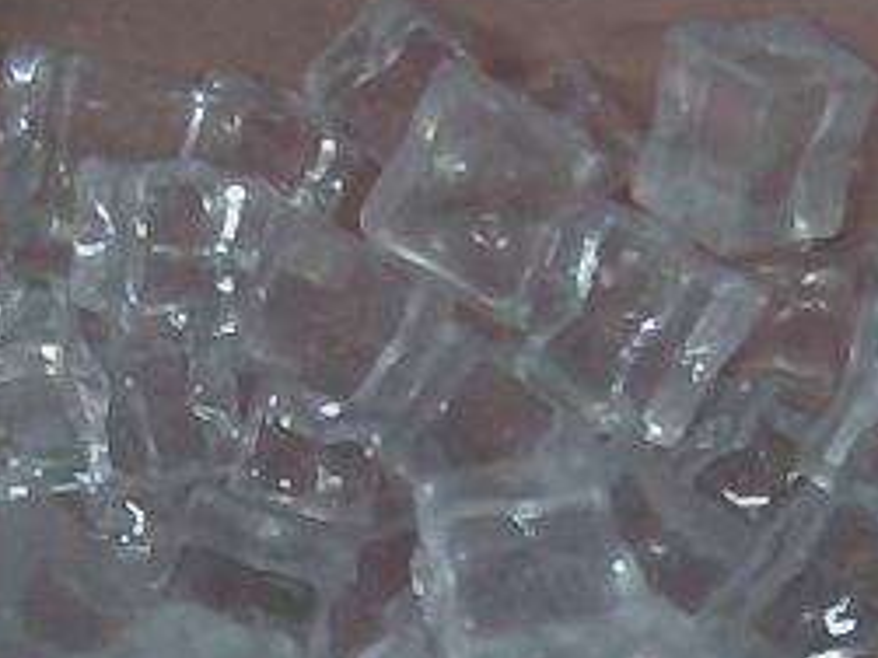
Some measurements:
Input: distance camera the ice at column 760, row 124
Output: Approximately 21 cm
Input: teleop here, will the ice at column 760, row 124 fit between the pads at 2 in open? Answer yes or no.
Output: Yes
